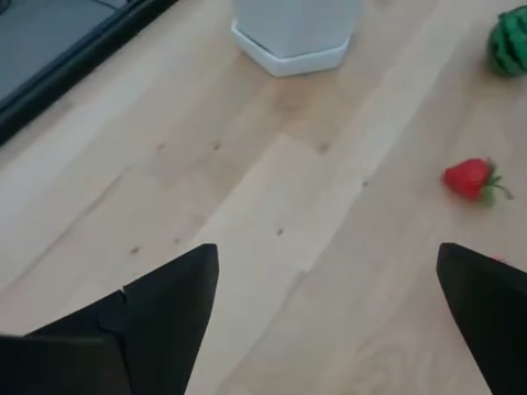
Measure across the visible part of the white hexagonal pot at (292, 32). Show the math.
Actual size ≈ 11.4 cm
Edges: (235, 37), (349, 37)
Size in pixels = 349 - 235 = 114 px
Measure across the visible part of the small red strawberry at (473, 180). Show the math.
Actual size ≈ 4.3 cm
Edges: (463, 162), (487, 204)
Size in pixels = sqrt((487 - 463)^2 + (204 - 162)^2) = 48 px
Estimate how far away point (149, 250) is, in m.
0.287
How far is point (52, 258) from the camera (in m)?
0.284
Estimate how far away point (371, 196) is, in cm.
30.9
